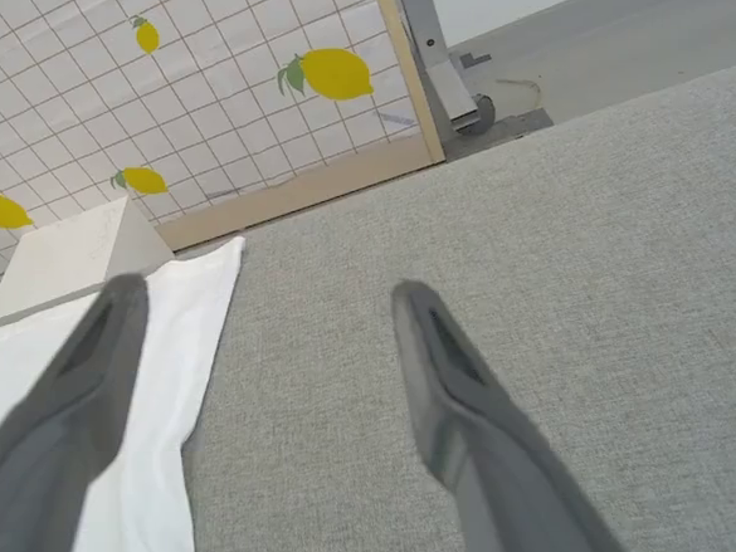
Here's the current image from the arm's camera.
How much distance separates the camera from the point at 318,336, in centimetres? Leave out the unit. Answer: 31.1
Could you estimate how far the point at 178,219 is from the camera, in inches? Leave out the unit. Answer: 38.8
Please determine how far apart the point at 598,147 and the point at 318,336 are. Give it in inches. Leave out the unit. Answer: 7.1
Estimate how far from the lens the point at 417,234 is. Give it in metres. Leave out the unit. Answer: 0.346
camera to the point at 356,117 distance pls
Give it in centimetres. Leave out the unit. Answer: 88.2
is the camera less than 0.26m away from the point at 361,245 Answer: nope
